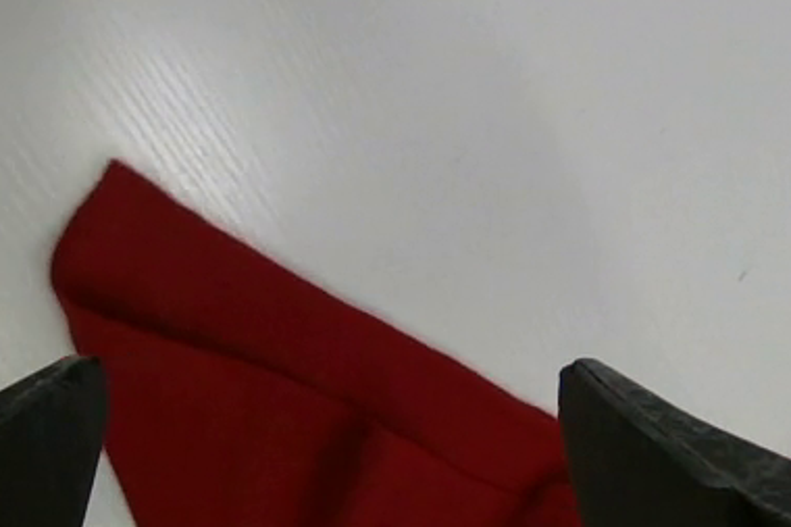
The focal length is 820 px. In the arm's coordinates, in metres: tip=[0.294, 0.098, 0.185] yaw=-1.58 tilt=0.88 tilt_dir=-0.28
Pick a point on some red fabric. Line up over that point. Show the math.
Red fabric: pixel (356, 517)
Spot straight below the gripper: (216, 306)
Error right in the image ≈ 0.054 m
Error up in the image ≈ -0.087 m
Image right, in the arm's axes = (cos(yaw), sin(yaw)) = (cos(-1.58), sin(-1.58)) = (-0.009, -1.000)
Image up, in the arm's axes = (-sin(yaw), cos(yaw)) = (1.000, -0.009)
Move = error right · image right + error up · image up = 0.054 · (-0.009, -1.000) + (-0.087) · (1.000, -0.009) = (-0.087, -0.053) m
Target = tip + move = (0.294, 0.098) + (-0.087, -0.053) = (0.207, 0.045) m
Length of the move = √((-0.087)² + (-0.053)²) = 0.102 m
Lined up before the move (within 0.02 m)? 0.102 ≥ 0.02, so no
